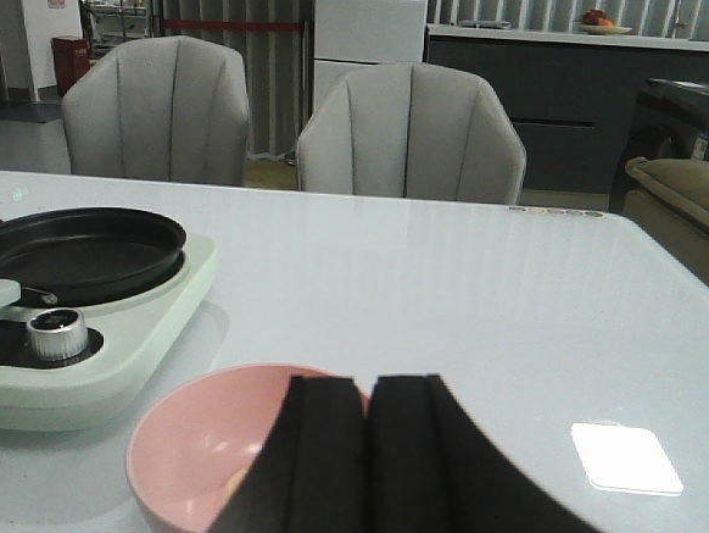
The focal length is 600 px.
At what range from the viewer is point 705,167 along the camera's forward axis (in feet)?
4.874

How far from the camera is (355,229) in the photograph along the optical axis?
0.780 metres

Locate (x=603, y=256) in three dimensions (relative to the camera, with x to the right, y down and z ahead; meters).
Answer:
(0.304, -0.012, 0.735)

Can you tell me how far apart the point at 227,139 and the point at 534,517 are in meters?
1.523

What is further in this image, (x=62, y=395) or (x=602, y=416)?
(x=602, y=416)

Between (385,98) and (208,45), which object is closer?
(385,98)

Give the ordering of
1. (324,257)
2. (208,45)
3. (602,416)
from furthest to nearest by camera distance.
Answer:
(208,45) > (324,257) > (602,416)

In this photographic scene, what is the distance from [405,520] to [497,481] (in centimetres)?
1.3

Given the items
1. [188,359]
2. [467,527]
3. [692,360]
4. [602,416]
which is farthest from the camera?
[692,360]

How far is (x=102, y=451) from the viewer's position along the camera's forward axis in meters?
0.379

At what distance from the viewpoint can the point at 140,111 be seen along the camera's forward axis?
5.269 feet

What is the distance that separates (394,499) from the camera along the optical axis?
0.082 m

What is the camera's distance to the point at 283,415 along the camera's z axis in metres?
0.100

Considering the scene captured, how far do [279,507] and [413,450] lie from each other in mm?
24

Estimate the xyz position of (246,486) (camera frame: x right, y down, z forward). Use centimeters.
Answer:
(-1.4, 2.9, 8.1)

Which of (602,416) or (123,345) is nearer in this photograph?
(123,345)

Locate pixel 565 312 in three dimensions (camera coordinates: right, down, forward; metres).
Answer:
(0.207, 0.045, 0.590)

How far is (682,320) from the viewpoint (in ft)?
1.934

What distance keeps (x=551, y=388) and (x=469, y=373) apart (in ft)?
0.205

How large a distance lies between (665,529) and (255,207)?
2.054 ft

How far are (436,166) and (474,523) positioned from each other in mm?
1295

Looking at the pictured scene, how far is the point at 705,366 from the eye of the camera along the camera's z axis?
512 mm

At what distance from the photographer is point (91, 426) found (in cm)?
36.9
